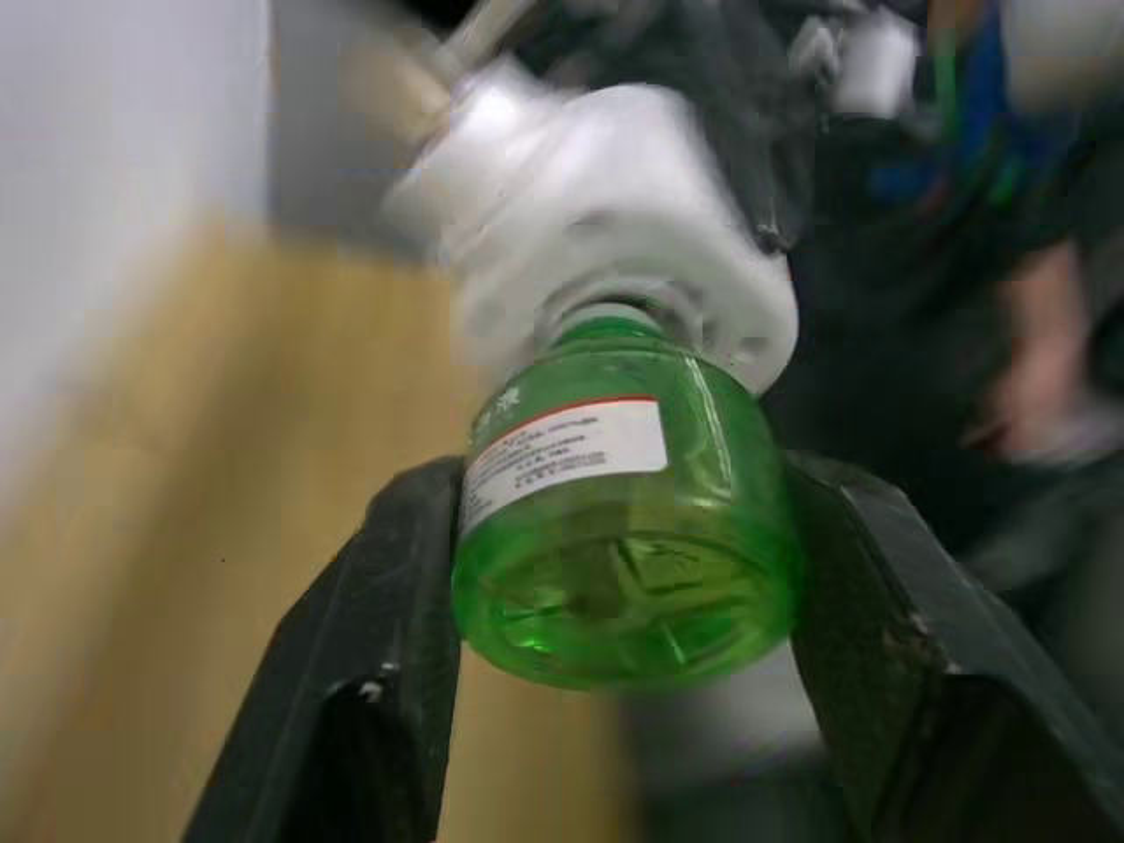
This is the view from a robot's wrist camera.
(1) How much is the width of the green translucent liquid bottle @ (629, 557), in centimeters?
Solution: 3.5cm
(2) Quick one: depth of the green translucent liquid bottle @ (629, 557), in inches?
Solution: 2.8in
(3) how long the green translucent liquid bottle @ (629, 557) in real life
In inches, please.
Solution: 1.9in
